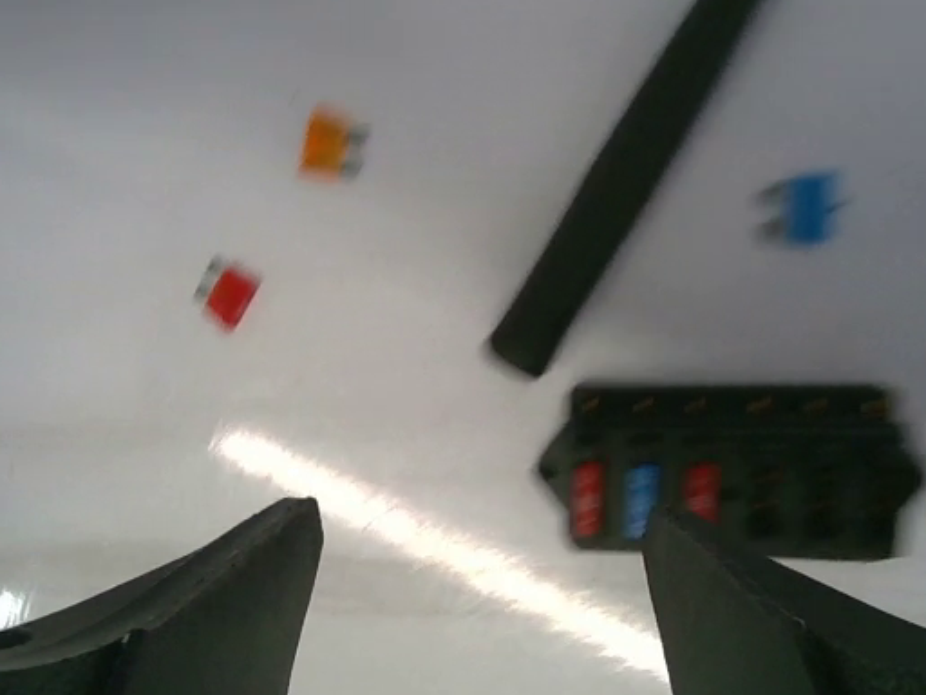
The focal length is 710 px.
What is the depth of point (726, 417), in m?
0.201
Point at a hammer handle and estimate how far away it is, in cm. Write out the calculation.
Position in the image: (626, 181)
Edge pixels: (597, 154), (656, 189)
Size in the image = √((656 − 597)² + (189 − 154)²) = 69 px
True size ≈ 1.9 cm
Distance from the camera = focal length × true size / size in the image = 710 × 1.9 / 69 = 19.6 cm
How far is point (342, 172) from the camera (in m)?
0.227
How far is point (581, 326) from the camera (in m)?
0.222
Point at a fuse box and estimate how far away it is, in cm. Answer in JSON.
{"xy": [735, 466], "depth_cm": 19.5}
